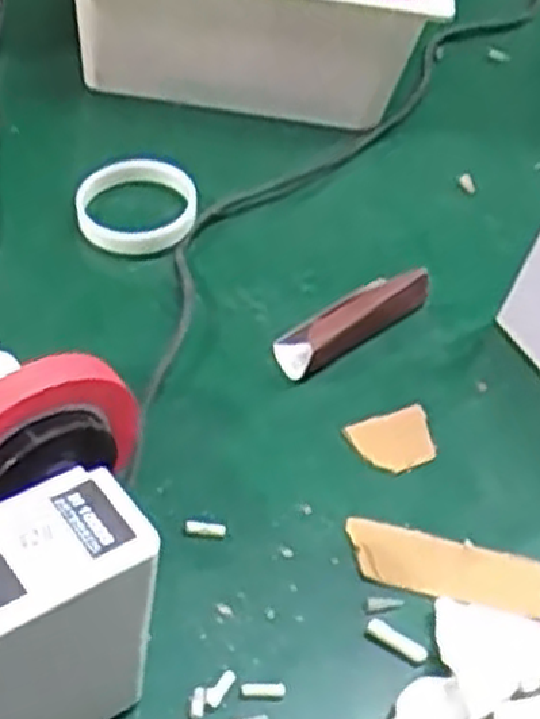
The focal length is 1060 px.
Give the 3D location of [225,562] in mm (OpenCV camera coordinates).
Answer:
(-25, 115, 592)

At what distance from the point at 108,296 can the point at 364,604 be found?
27.9 cm

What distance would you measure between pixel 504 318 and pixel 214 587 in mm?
295

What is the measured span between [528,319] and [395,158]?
193 mm

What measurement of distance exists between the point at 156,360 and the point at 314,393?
105 mm

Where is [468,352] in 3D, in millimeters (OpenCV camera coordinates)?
(131, -2, 741)

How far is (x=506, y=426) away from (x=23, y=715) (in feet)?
1.254

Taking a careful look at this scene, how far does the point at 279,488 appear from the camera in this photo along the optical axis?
24.84 inches

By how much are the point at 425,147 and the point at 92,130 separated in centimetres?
26.0

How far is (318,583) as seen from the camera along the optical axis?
23.47 inches

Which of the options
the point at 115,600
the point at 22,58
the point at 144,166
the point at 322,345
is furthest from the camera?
the point at 22,58

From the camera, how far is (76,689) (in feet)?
1.490

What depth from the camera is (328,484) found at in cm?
64.0

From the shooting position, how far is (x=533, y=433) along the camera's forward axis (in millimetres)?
700

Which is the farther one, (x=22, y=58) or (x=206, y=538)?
(x=22, y=58)

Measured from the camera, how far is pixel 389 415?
672 mm

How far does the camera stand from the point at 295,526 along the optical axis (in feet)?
2.012

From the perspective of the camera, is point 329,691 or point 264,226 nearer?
point 329,691

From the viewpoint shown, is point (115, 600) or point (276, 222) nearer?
point (115, 600)

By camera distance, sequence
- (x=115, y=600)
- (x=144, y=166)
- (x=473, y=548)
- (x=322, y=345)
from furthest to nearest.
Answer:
(x=144, y=166)
(x=322, y=345)
(x=473, y=548)
(x=115, y=600)

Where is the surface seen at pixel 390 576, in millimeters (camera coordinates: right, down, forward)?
(68, 123, 603)

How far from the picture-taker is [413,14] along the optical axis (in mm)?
830

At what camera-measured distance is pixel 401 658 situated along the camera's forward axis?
0.564 m
